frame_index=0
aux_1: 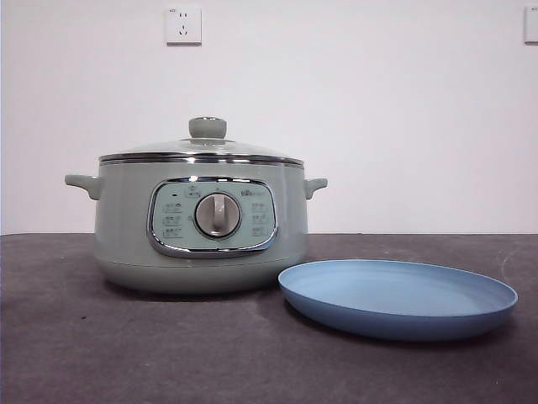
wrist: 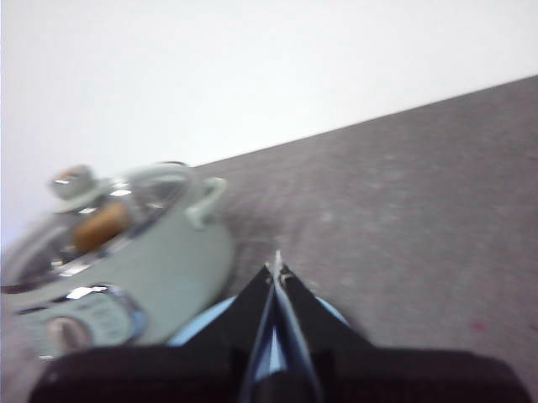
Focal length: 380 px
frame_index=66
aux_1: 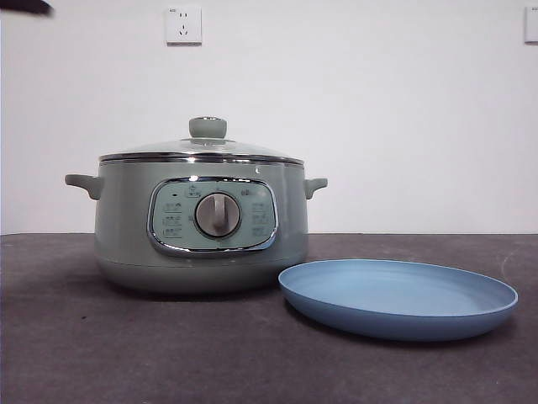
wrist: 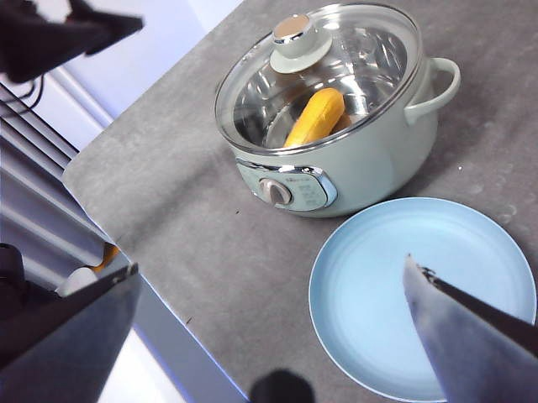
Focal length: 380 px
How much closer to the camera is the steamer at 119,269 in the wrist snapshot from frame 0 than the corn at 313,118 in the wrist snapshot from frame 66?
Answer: 11.4 centimeters
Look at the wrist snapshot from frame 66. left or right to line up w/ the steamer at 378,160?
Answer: Right
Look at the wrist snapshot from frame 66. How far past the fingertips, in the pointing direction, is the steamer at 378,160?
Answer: 25.0 centimeters
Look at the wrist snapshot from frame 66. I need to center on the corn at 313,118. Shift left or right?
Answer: Right
